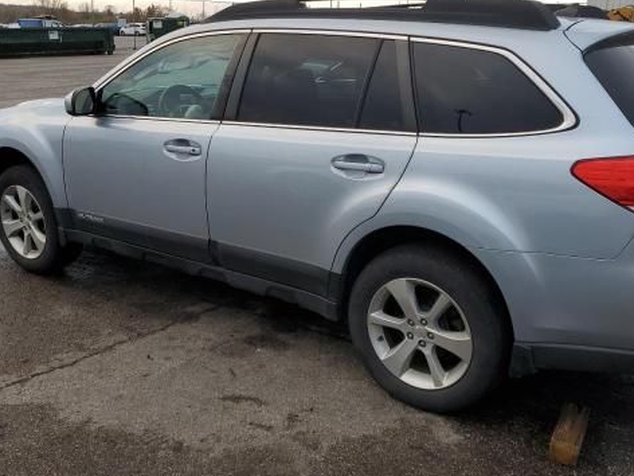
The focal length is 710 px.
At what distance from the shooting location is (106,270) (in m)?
5.11

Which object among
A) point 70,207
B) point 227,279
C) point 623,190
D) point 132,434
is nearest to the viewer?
point 623,190

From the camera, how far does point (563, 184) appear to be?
2590 mm

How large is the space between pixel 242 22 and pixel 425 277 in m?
1.80

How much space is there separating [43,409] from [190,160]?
1412mm

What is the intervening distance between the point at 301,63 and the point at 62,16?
6387cm

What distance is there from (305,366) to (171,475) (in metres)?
1.05

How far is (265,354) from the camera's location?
3801 mm

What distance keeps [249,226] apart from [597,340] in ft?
5.77

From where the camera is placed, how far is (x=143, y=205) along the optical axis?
4.08 metres

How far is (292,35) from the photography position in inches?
141

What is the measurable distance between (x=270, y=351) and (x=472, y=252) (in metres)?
1.45

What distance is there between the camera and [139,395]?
338 cm

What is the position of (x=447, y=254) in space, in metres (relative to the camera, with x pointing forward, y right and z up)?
(2.97, 0.55, -0.07)

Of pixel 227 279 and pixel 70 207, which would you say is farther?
pixel 70 207

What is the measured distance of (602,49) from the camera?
287 cm

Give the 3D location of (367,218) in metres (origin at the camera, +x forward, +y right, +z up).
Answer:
(3.09, 0.22, 0.09)

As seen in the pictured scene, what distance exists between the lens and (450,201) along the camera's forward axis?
112 inches

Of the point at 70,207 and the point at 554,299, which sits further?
the point at 70,207

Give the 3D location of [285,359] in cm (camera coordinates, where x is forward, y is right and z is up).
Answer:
(374, -17, -64)

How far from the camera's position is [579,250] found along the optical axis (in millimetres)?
2588

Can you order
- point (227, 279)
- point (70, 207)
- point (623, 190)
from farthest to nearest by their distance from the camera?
point (70, 207) → point (227, 279) → point (623, 190)

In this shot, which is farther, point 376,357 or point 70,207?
point 70,207
